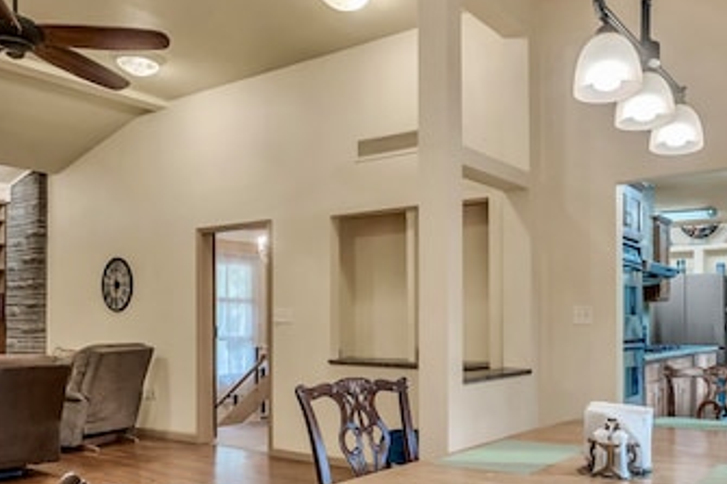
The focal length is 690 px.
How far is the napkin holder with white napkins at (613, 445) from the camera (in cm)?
176.1
